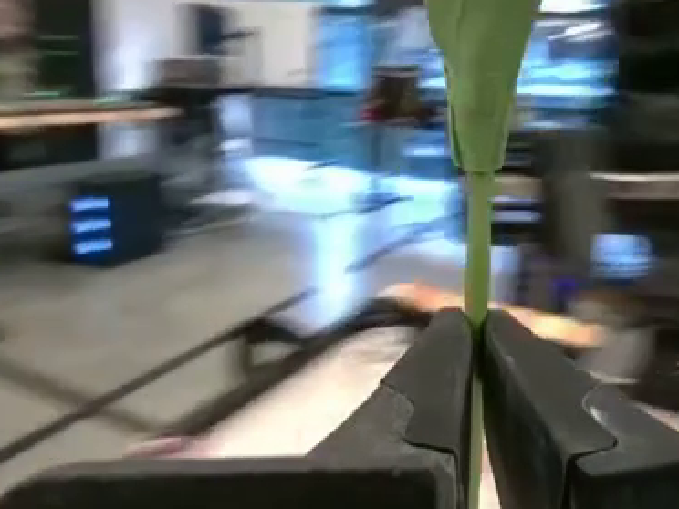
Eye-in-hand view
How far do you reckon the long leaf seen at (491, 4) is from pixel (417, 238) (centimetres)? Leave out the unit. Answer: 410
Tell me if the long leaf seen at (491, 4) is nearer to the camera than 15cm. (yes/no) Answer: yes
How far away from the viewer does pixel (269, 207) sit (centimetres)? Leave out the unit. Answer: 484
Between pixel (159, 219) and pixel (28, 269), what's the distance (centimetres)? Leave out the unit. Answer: 72
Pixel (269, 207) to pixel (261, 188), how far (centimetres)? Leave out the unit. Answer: 30
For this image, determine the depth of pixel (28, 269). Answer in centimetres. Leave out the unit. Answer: 342
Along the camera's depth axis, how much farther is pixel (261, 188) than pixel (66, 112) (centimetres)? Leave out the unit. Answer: 182
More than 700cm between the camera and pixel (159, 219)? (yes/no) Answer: no
